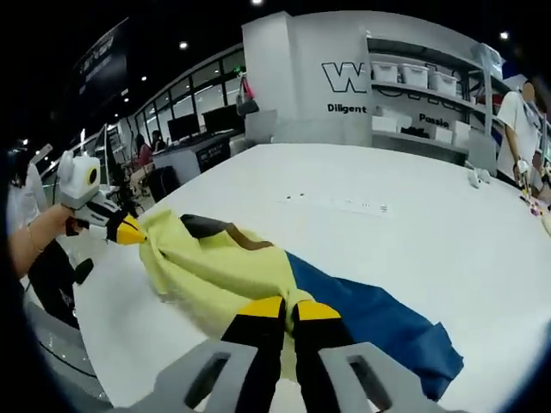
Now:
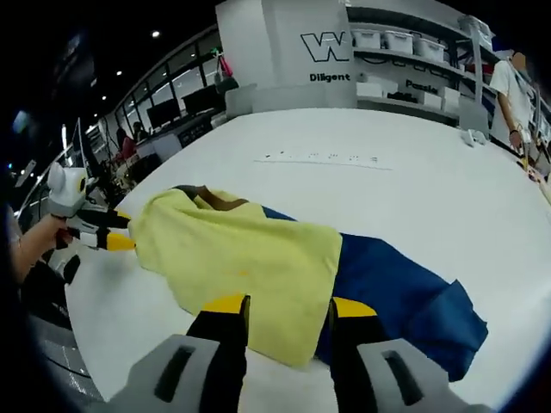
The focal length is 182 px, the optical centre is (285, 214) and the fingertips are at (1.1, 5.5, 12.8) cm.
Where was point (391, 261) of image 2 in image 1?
[385, 306]
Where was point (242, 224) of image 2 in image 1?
[265, 263]
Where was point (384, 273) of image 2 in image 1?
[379, 315]
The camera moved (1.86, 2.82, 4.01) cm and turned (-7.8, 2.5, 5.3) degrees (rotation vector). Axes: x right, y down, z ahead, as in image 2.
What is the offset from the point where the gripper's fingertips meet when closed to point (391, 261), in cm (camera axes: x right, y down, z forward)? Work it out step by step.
Match in image 1: (385, 306)
Lens distortion: too large to triangulate
Depth ≈ 15.5 cm
Right of the camera ≈ 10.6 cm
Down from the camera ≈ 4.7 cm
Offset = (right, down, depth) − fingertips = (10.6, 4.7, 15.5) − (1.1, 5.5, 12.8) = (9.5, -0.8, 2.7) cm
Between the fingers? no
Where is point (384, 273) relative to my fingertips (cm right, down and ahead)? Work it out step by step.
Match in image 1: (379, 315)
Lens distortion: too large to triangulate
Depth ≈ 14.9 cm
Right of the camera ≈ 9.5 cm
Down from the camera ≈ 5.6 cm
Offset = (right, down, depth) − fingertips = (9.5, 5.6, 14.9) − (1.1, 5.5, 12.8) = (8.4, 0.1, 2.1) cm
Between the fingers? no
